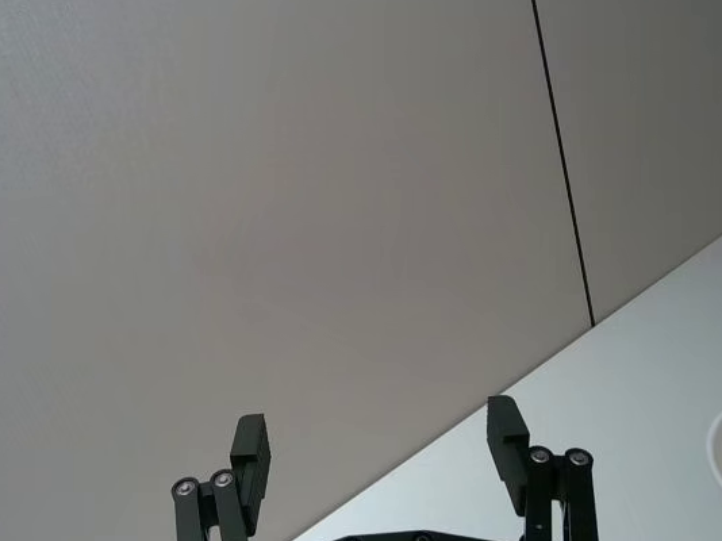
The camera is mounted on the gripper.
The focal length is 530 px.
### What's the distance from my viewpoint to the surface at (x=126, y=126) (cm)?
28.3

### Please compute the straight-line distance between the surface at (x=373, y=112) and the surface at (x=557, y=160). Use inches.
7.2

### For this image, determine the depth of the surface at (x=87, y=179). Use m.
0.277

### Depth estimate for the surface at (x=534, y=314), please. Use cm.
45.7

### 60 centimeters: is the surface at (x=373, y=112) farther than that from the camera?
No

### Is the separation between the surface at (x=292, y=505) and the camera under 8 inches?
No

